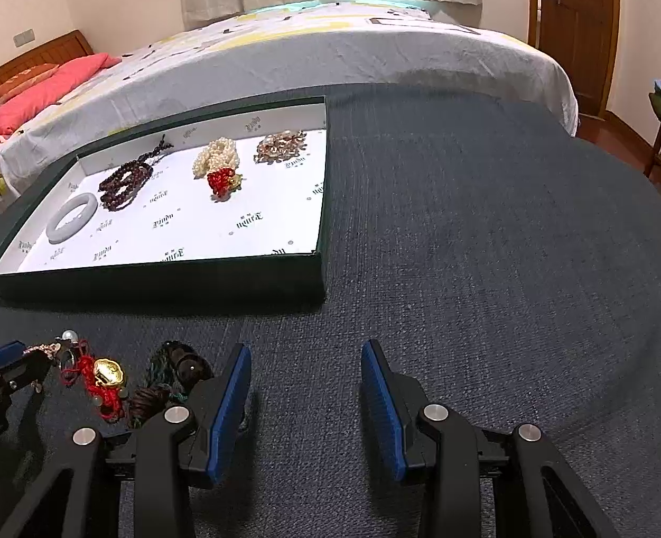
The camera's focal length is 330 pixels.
Prompt: Is the dark mat at [487, 235] more than 10 cm from where the picture was taken? Answer yes or no.
Response: Yes

Prompt: So how far away from us is the spot at [55, 411] in this picture? Tell me briefly.
Response: Along the camera's viewing axis, the spot at [55, 411] is 12.7 cm out.

Prompt: Is the spot at [235, 239] in front of the spot at [301, 505], as seen from the camera? Answer yes or no.
Response: No

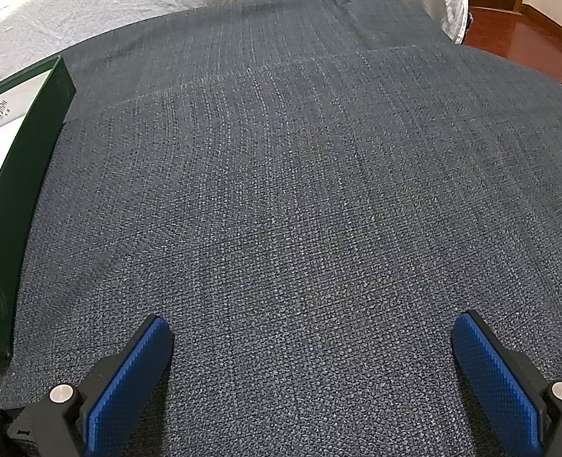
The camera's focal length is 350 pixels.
Prompt: Is the spot at [425, 61] more than 30 cm from where the picture was taken? Answer yes or no.
Response: No

Prompt: So how far away from us is the cloth-covered table at [337, 182] in this picture? Tell me briefly.
Response: Along the camera's viewing axis, the cloth-covered table at [337, 182] is 15.1 cm out.

Prompt: Is the spot at [553, 87] in front of the spot at [125, 302], as seen from the camera? Answer yes or no.
Response: No

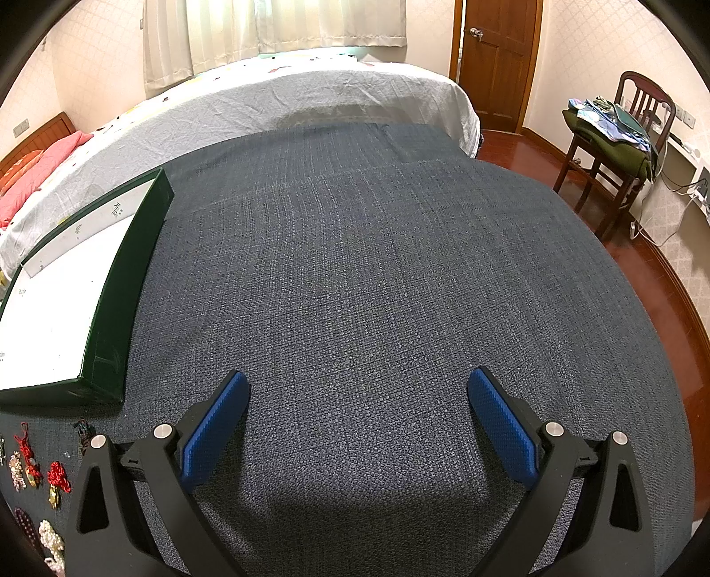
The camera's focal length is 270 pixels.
Prompt: Is the green box at [128, 275] more than 8 cm from where the picture was taken? Answer yes or no.
Response: Yes

Prompt: So how far away from us is the spot at [583, 286] in this picture? Tell me briefly.
Response: Along the camera's viewing axis, the spot at [583, 286] is 14.1 cm out.

Prompt: Is the spot at [207, 285] in front of the spot at [248, 483], as seen from the camera? Answer yes or no.
Response: No

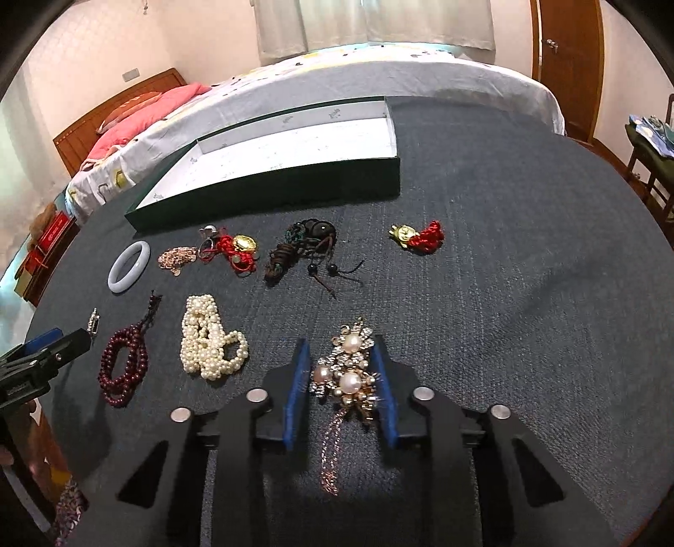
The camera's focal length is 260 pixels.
Prompt: Is the red knot charm at [232, 246] more than 36 cm from where the picture was taken? Answer yes or no.
Response: No

Prompt: So how far away from us is the spot at [293, 391] in this picture? Tell me briefly.
Response: Along the camera's viewing axis, the spot at [293, 391] is 8.1 cm out.

Prompt: Is the spot at [527, 415] in front of the spot at [369, 294], as seen from the camera? Answer yes or no.
Response: Yes

